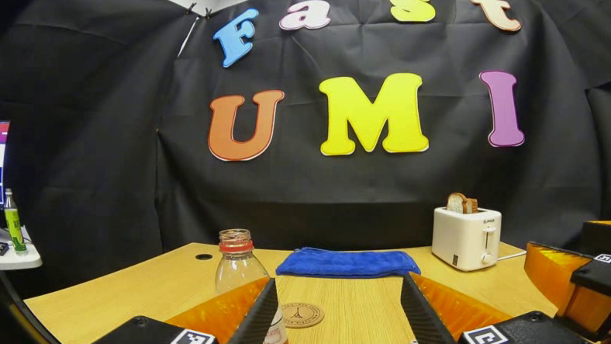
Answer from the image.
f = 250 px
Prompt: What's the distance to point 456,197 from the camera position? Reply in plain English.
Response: 20.8 in, roughly.

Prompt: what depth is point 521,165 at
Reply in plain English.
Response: Approximately 22.6 in.

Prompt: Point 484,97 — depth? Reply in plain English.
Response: About 24.1 in from the camera.

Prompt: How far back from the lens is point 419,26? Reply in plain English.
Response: About 27.4 in.

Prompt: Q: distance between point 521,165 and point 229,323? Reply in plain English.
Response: About 34.7 in, straight-line.

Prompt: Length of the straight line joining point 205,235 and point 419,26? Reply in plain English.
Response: About 46.1 in apart.

